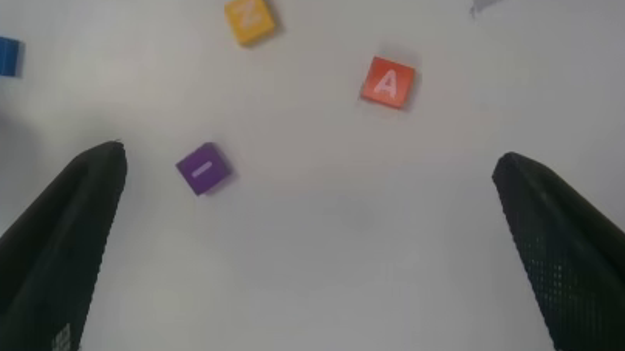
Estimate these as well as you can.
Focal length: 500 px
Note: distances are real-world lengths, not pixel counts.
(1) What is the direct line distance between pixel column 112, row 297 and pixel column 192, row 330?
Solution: About 7.3 cm.
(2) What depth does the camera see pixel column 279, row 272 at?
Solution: I'd estimate 39.3 cm.
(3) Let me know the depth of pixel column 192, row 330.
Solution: Around 40.3 cm.
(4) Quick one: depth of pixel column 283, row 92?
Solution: Somewhere near 37.7 cm.
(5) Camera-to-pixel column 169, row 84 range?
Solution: I'd say 38.1 cm.
